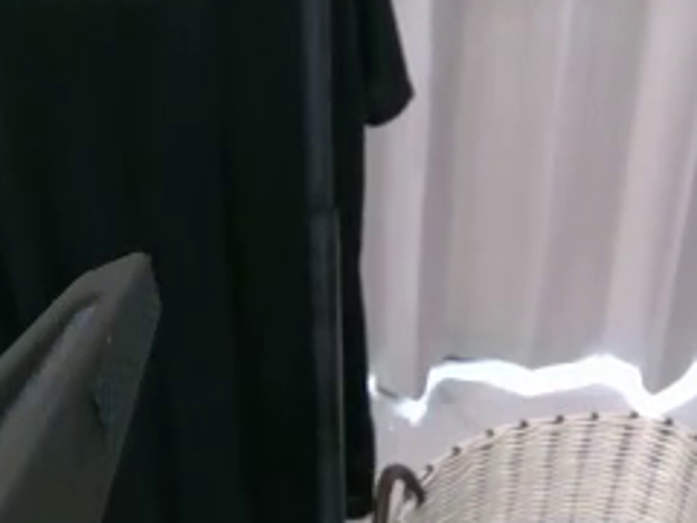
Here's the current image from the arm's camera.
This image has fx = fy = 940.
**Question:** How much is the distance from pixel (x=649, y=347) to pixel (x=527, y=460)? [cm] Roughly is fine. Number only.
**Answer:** 83

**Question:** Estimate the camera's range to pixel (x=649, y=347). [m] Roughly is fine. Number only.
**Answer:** 1.68

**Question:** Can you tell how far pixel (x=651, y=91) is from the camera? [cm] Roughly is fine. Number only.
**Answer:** 139

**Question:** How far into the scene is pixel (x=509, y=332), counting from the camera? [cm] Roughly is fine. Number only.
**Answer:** 166

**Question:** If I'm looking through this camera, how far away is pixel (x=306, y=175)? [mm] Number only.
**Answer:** 677

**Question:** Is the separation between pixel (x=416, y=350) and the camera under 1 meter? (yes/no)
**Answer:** no

